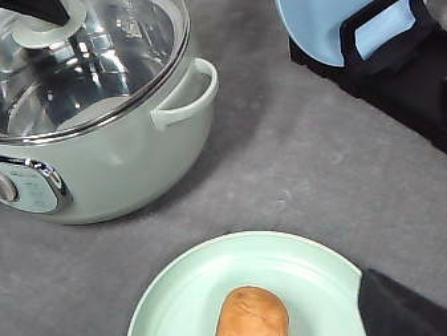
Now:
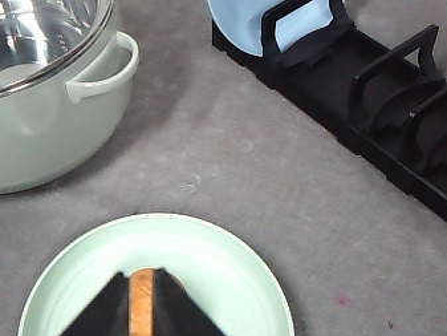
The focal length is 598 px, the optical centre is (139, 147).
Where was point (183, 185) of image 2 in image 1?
[274, 201]
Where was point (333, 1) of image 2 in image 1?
[414, 4]
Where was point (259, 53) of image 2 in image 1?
[340, 64]
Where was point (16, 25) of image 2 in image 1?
[100, 62]
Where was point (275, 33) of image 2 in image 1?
[355, 42]
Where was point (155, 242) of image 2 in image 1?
[251, 260]
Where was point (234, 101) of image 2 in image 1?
[318, 114]
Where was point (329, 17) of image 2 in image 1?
[411, 20]
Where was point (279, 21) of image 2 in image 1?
[358, 30]
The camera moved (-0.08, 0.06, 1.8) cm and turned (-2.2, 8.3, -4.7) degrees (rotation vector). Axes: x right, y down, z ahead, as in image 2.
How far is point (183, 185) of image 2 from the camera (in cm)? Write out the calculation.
Match in image 1: (274, 201)
Lens distortion: small
Without the rotation = (274, 201) rotated by (2.2, -8.3, 4.7) degrees = (181, 184)
Disparity in x = 181 - 183 = -2 px, too small to triangulate
Depth ~ 54.7 cm
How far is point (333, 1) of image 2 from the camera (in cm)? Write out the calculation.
Match in image 1: (414, 4)
Lens distortion: small
Without the rotation = (414, 4) rotated by (2.2, -8.3, 4.7) degrees = (328, 7)
Disparity in y = 7 - 1 = 6 px, too small to triangulate
Depth ~ 62.2 cm
